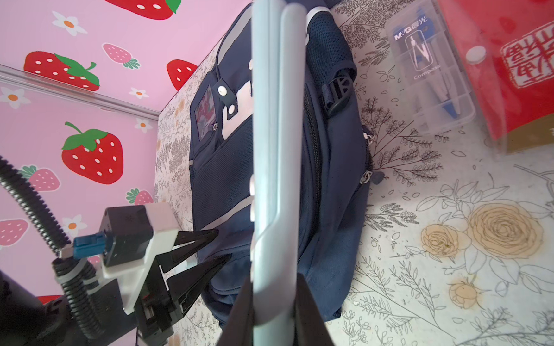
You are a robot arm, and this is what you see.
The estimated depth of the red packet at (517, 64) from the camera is 15.9 cm.
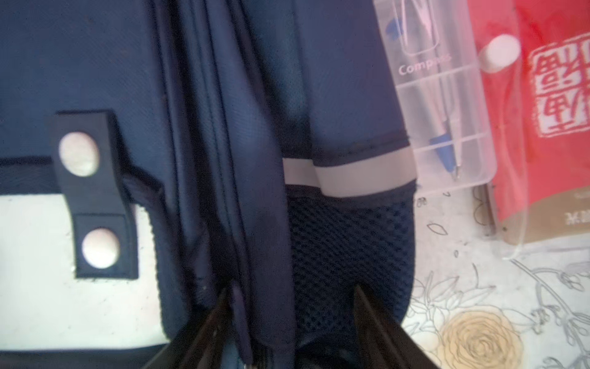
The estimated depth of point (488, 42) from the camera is 8.8 cm.
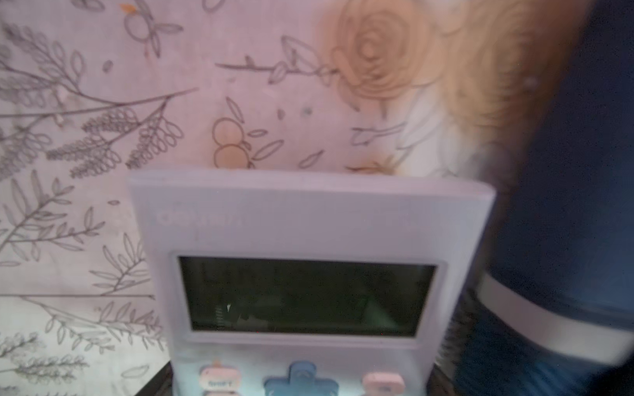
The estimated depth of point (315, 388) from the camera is 7.0 cm.
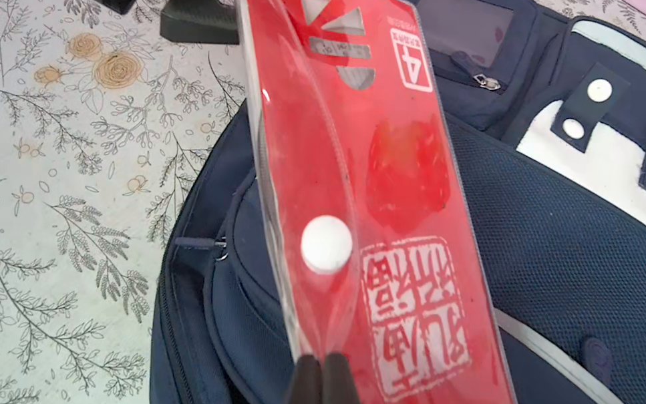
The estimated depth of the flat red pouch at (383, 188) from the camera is 13.4 cm.
